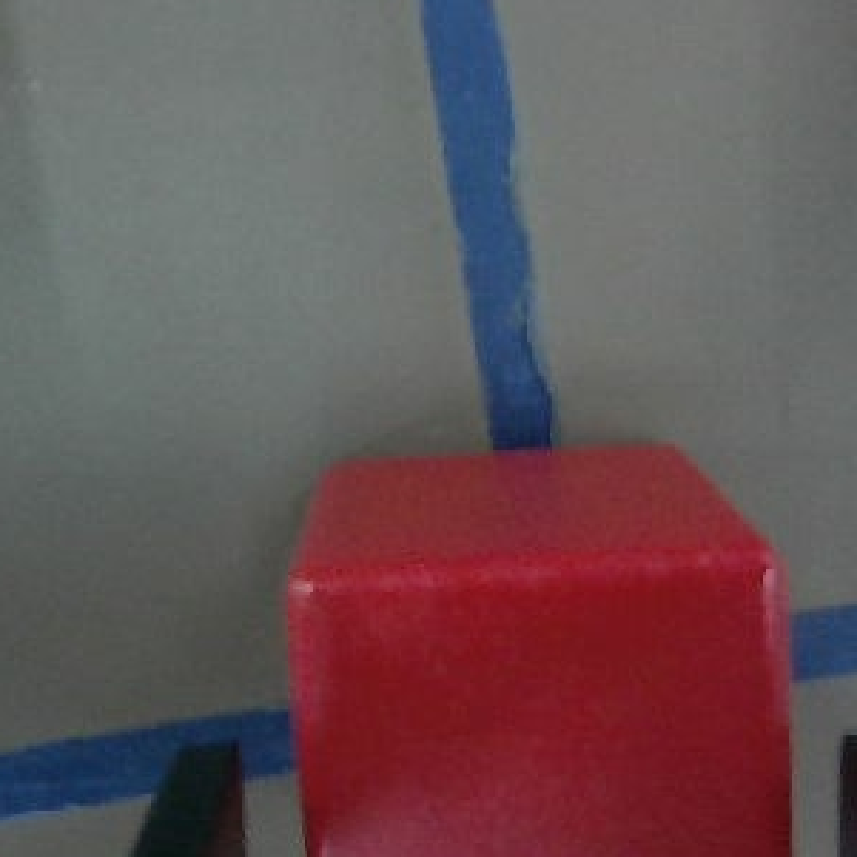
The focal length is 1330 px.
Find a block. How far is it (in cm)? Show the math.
Pixel: (536, 693)
Edges: (295, 728), (790, 721)
Span in the image = sqrt((790 - 295)**2 + (728 - 721)**2) = 495 px
Real span ~ 4.9 cm
Depth = focal length * real span / span in the image = 1330 * 4.9 / 495 = 13.2 cm
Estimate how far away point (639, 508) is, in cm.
14.7
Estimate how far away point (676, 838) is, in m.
0.132
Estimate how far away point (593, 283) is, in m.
0.174
